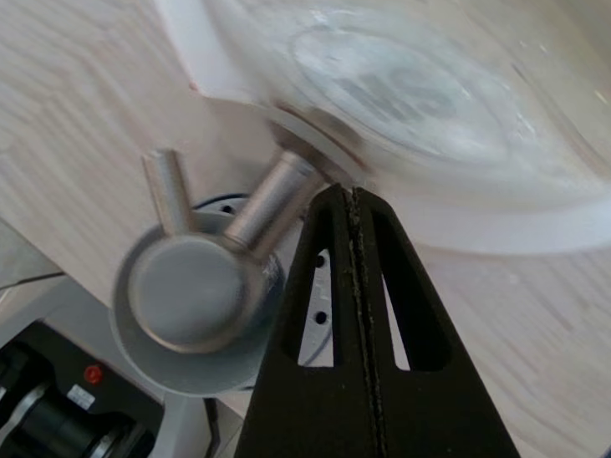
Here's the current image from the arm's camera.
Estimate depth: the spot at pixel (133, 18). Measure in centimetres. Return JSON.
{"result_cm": 40.8}
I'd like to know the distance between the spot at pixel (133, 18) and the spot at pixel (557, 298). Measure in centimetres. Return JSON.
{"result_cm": 36.9}
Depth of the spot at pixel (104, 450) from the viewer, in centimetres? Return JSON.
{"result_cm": 99.2}
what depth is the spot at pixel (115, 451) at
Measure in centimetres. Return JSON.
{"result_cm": 100.4}
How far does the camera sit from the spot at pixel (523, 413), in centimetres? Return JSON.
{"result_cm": 36.1}
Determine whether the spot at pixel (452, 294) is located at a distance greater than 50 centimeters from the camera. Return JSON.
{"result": false}
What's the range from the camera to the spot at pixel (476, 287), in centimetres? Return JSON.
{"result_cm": 37.1}
